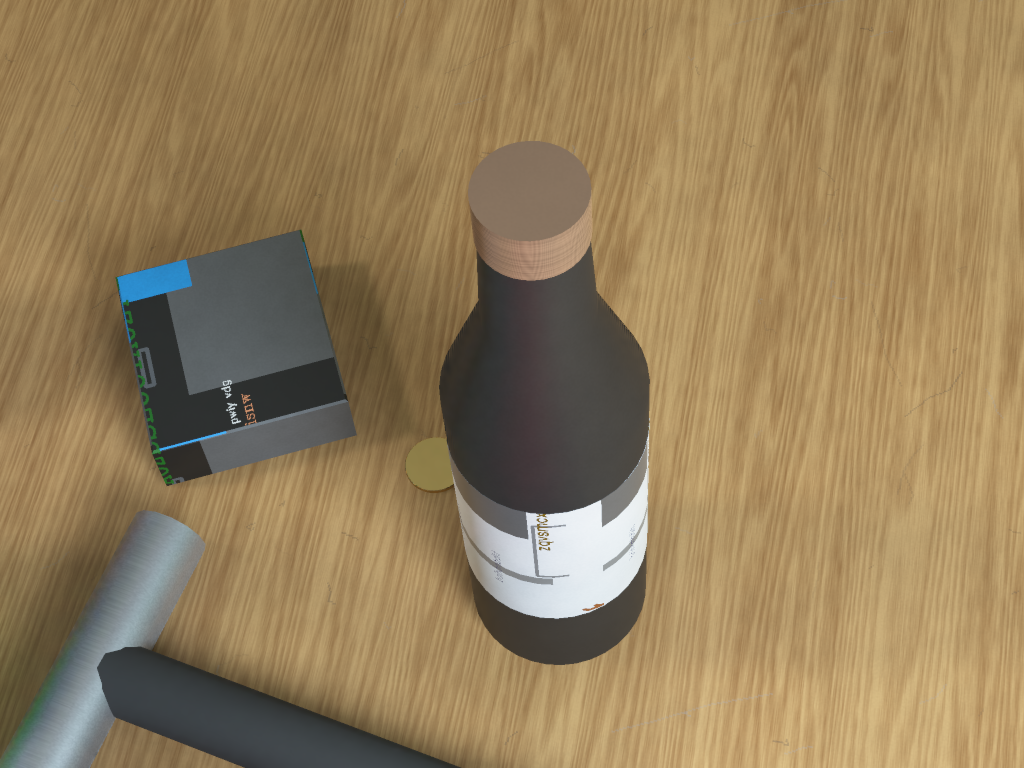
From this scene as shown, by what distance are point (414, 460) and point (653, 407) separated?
0.292ft

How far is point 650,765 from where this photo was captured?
24.80 inches

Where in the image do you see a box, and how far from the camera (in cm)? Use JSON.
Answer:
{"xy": [233, 358], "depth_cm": 68.7}

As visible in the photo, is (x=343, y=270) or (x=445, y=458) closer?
(x=445, y=458)

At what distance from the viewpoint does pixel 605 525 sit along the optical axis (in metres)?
0.568

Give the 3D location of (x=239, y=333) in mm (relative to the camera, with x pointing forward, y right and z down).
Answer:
(692, -98, -18)

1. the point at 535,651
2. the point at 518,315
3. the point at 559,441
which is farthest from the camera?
the point at 535,651

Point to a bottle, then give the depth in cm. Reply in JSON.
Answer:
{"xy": [546, 419], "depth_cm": 51.7}

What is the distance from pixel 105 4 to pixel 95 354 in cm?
17.4

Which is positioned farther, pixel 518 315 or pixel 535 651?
pixel 535 651

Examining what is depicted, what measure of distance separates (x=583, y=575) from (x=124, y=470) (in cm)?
19.6

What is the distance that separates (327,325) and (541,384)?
0.200 m

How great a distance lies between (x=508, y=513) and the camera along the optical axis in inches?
21.85

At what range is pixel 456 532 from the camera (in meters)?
0.677

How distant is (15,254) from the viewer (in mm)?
747

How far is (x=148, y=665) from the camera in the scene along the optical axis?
24.83 inches

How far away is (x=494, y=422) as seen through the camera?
52.3 cm

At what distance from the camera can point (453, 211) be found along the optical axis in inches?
29.39

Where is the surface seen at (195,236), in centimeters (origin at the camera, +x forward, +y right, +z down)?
(74.7, -12.3, -5.7)
